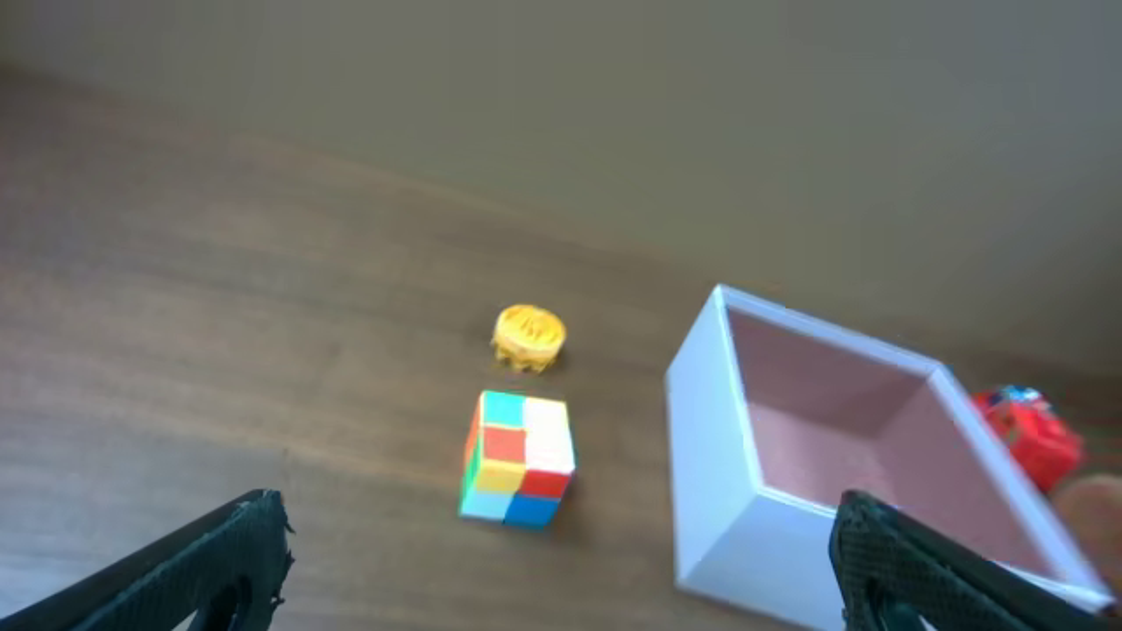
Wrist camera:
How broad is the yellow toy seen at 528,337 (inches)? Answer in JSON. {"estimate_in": 2.0}
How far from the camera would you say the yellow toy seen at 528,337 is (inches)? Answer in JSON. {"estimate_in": 16.3}
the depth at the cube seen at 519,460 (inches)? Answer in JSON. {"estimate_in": 11.4}
